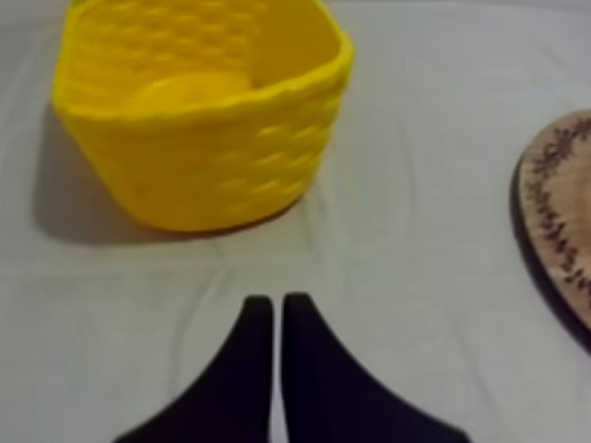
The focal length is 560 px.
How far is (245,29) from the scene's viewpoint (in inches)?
19.28

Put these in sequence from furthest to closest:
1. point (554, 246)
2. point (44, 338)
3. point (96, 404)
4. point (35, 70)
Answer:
point (35, 70) > point (554, 246) > point (44, 338) > point (96, 404)

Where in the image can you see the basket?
(203, 97)

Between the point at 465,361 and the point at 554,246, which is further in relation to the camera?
the point at 554,246

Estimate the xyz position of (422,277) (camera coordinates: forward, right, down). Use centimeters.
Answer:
(36.0, 8.3, 3.7)

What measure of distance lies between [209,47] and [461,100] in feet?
0.804

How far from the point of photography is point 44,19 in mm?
630

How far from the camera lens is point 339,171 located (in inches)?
17.25

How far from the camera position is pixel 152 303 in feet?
1.119

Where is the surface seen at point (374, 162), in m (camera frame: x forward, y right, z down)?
(0.447, 0.064, -0.047)

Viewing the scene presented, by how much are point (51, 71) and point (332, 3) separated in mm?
354

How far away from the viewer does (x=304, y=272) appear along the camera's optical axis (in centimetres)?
36.2

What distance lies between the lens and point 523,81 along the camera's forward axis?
1.798 ft

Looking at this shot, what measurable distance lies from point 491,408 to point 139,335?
209mm

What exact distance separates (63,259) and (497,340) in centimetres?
29.1

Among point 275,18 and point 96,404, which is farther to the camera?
point 275,18

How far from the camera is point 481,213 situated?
40.3 centimetres

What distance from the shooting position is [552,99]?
525 millimetres
